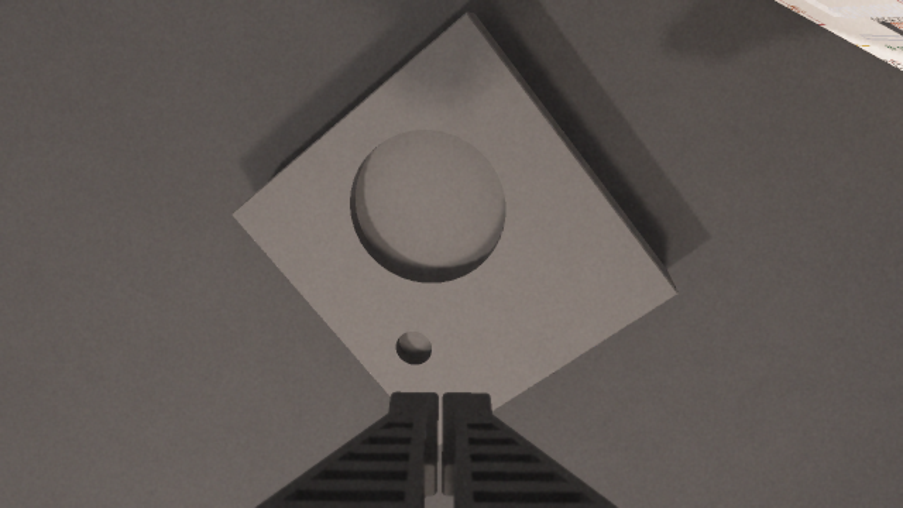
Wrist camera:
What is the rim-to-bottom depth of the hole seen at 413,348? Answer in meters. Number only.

0.006

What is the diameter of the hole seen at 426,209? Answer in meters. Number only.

0.052

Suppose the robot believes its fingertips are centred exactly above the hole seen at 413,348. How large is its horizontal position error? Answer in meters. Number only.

0.039

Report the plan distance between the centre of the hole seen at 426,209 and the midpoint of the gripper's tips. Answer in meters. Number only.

0.026

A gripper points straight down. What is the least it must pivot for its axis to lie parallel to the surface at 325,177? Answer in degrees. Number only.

90

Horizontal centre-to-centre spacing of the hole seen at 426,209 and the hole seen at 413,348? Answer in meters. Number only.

0.051

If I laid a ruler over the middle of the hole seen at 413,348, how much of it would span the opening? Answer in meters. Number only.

0.013

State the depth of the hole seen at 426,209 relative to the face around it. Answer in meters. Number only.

0.007

